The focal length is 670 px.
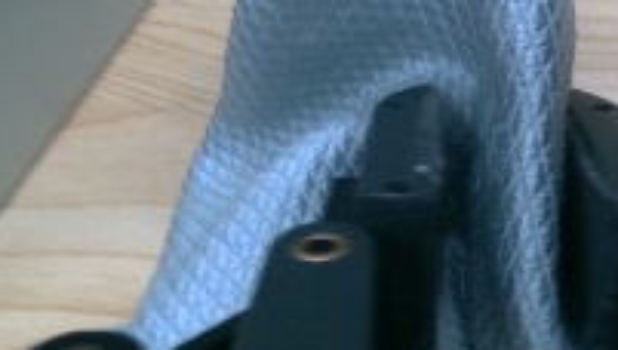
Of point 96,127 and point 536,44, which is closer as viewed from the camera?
point 536,44

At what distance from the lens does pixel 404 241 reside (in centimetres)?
7.3

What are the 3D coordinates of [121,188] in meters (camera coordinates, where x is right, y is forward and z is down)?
(-0.037, 0.147, 0.002)

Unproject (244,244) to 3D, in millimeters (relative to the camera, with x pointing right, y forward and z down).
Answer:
(-9, 99, 10)

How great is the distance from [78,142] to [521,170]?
107 millimetres

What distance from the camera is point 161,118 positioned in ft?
0.50

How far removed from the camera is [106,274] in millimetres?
138

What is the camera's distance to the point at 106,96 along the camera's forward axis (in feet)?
0.53

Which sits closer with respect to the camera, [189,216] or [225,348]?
[225,348]

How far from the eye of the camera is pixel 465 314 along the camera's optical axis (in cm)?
8.7

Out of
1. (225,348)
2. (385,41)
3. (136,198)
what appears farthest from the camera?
(136,198)

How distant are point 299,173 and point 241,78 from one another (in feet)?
0.05

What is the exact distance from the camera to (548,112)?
3.15 inches

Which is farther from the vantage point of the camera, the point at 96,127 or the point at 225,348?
the point at 96,127

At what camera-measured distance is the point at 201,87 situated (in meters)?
0.15

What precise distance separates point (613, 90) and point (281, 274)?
0.09m

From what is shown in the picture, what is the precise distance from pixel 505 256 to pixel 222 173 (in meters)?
0.04

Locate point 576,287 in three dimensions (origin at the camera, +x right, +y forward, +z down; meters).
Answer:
(0.032, 0.078, 0.014)

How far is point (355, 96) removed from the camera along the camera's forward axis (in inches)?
3.92

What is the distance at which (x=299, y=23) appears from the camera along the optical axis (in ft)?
0.31

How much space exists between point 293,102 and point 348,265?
1.55 inches

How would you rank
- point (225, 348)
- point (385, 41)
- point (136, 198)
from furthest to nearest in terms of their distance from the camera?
point (136, 198) → point (385, 41) → point (225, 348)
